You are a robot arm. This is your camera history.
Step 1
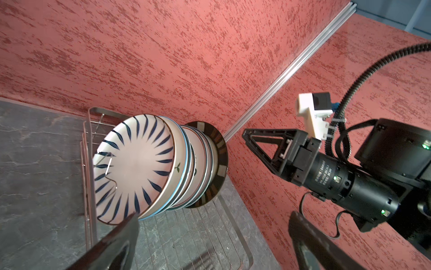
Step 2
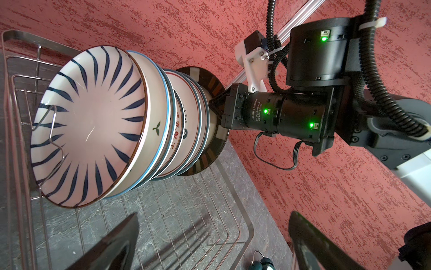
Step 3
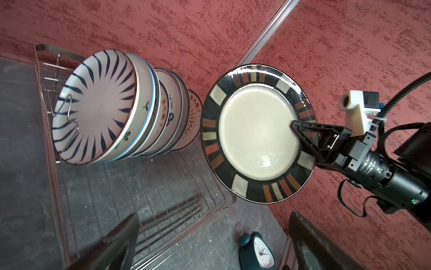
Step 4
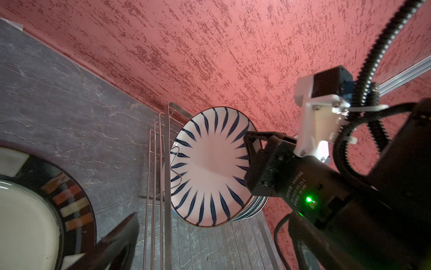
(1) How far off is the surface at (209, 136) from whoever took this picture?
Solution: 32.7 cm.
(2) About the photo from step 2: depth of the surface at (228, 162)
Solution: 63.6 cm.
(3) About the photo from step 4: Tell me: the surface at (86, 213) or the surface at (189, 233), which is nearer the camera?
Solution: The surface at (86, 213).
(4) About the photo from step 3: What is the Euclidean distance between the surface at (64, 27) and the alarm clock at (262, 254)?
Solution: 72.2 cm.
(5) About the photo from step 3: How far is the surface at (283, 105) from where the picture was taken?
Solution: 29.2 cm.
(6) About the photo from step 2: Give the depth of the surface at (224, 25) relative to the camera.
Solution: 48.9 cm.
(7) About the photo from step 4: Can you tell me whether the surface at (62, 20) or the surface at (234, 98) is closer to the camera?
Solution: The surface at (62, 20).
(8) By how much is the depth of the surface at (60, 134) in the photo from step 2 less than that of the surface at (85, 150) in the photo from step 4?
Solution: 4.2 cm.
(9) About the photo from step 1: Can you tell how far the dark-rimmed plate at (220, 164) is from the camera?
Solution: 39.0 cm.
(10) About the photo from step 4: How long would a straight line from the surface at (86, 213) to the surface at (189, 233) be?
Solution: 21.9 cm.
